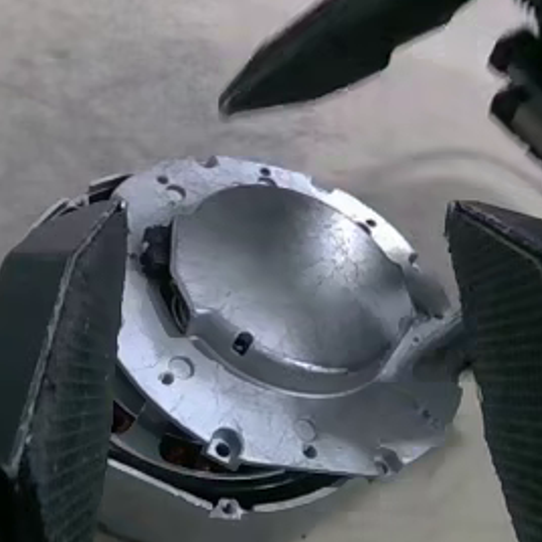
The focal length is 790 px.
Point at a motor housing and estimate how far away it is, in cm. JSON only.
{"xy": [176, 478], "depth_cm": 14.0}
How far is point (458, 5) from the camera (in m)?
0.208
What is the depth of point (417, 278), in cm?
18.1
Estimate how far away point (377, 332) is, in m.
0.161
